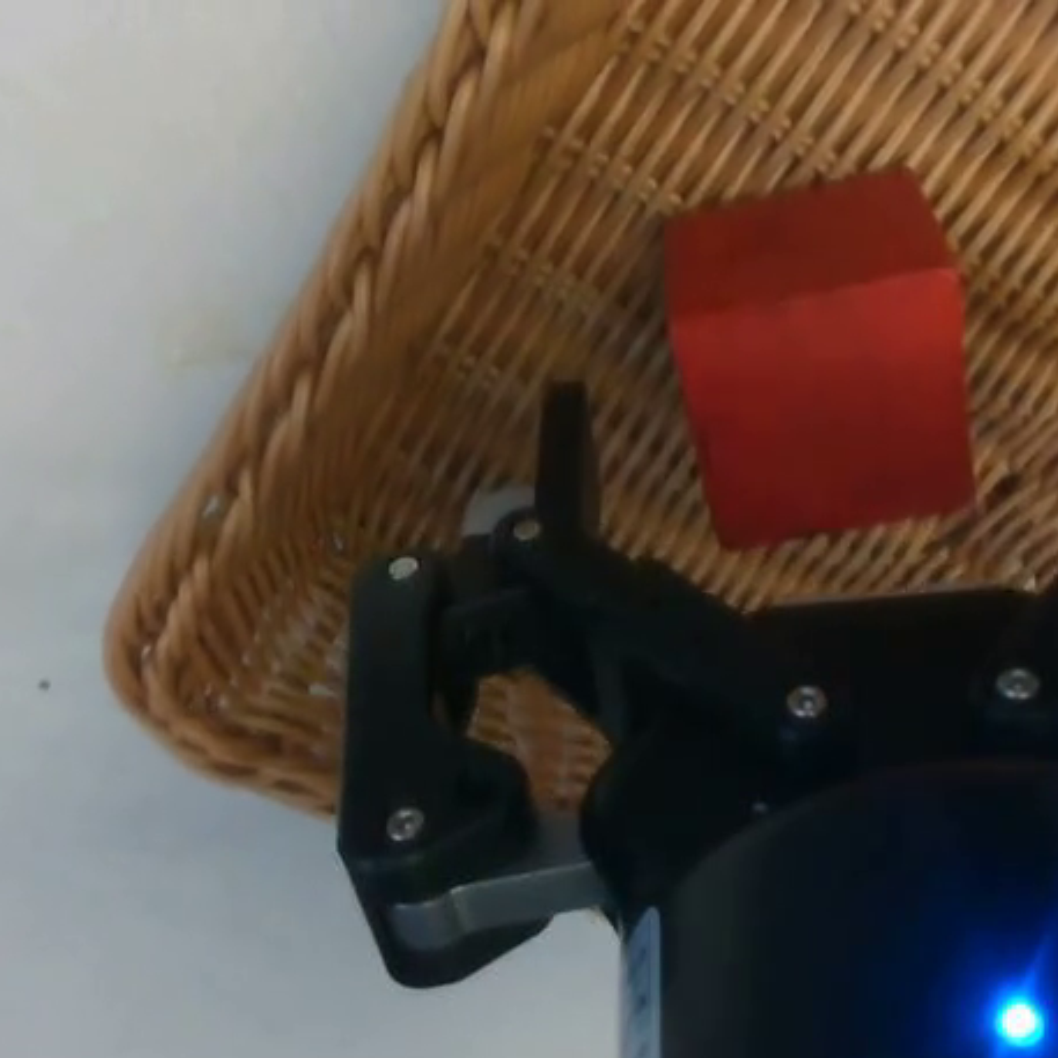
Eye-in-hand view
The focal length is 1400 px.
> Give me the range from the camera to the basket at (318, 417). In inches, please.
10.0 in
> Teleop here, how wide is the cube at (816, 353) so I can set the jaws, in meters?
0.048 m
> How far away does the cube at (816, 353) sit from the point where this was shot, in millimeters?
238 mm
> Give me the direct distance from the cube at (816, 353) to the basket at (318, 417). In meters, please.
0.090 m
